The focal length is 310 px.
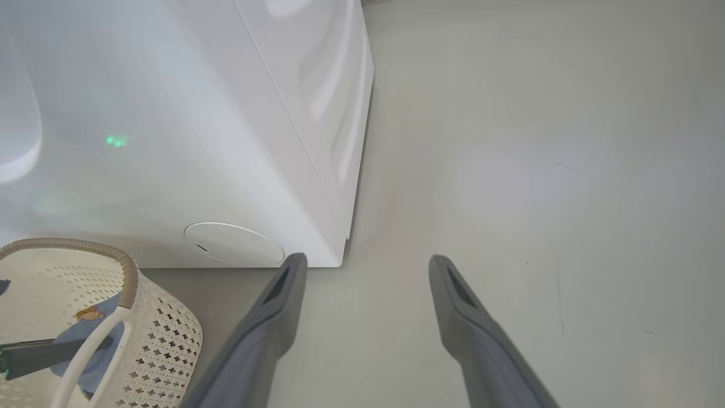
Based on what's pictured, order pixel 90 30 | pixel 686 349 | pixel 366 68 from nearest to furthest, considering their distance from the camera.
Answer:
pixel 90 30, pixel 686 349, pixel 366 68

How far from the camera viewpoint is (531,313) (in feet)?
0.959

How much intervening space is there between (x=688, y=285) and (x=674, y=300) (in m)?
0.022

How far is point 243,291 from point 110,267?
5.81 inches

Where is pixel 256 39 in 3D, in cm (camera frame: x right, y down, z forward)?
(-6.8, -10.6, 19.9)

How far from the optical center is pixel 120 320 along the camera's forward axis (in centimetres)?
24.6

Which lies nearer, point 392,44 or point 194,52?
point 194,52

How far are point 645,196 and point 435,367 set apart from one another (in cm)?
29.6

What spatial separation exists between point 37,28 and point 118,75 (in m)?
0.040

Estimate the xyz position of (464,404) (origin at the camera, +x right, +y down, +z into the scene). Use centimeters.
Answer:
(8.9, 17.3, 26.1)

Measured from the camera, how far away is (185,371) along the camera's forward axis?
1.051ft

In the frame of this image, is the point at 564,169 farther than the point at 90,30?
Yes

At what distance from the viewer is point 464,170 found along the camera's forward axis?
0.417 m

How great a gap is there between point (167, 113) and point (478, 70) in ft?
1.671

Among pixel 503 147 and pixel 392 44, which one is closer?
pixel 503 147

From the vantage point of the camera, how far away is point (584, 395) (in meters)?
0.244

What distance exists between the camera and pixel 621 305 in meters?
0.277

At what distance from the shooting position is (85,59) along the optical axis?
0.516 feet

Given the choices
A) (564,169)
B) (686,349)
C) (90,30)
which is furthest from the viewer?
(564,169)

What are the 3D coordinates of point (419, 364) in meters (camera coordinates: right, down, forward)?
(0.054, 0.152, 0.289)

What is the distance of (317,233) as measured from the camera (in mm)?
289

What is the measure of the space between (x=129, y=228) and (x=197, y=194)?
13.3 centimetres

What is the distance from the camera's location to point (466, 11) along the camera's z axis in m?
0.668
